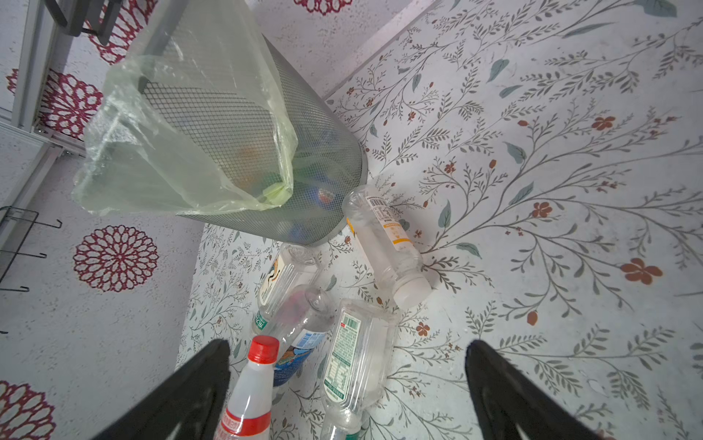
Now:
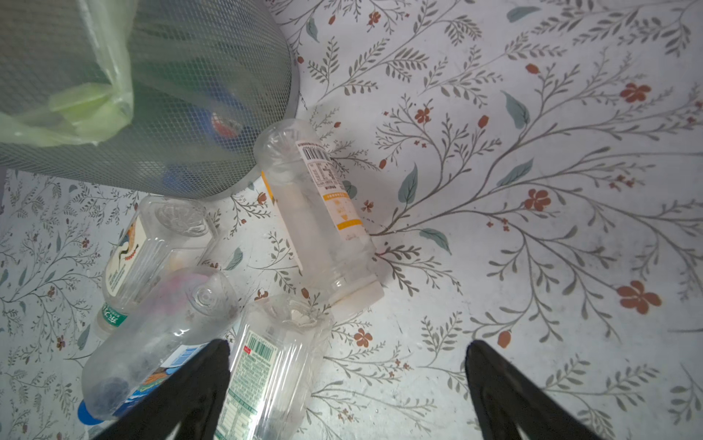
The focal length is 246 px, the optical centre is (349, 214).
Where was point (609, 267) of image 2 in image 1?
[610, 251]
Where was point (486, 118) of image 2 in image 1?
[494, 161]
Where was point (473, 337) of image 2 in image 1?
[506, 319]
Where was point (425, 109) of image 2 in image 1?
[451, 163]
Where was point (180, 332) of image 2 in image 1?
[303, 322]
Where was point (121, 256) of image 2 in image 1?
[269, 279]
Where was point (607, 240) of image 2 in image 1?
[604, 230]
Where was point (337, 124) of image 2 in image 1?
[393, 184]
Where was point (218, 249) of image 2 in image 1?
[320, 277]
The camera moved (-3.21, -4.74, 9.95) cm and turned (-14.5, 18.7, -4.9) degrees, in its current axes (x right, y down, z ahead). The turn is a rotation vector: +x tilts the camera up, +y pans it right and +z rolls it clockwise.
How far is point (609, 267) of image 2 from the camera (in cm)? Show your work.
In image 1: (610, 251)
Lens distortion: small
Corrected for the turn = (610, 251) rotated by (14.5, -18.7, 4.9) degrees = (477, 201)
Disparity in x = 477 - 609 = -132 px
Pixels from centre = 477 - 349 = 128 px
Depth = (focal length × move right - pixels from centre × move ahead) / disparity = (246 × (-3.21) - 128 × 9.95) / (-132) = (-789.66 - 1273.6) / (-132) = -2063.26 / (-132) = 15.6 cm
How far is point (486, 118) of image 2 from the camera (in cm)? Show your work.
In image 1: (494, 161)
Lens distortion: small
Corrected for the turn = (494, 161) rotated by (14.5, -18.7, 4.9) degrees = (413, 111)
Disparity in x = 413 - 486 = -73 px
Pixels from centre = 413 - 349 = 64 px
Depth = (focal length × move right - pixels from centre × move ahead) / disparity = (246 × (-3.21) - 64 × 9.95) / (-73) = (-789.66 - 636.8) / (-73) = -1426.46 / (-73) = 19.5 cm
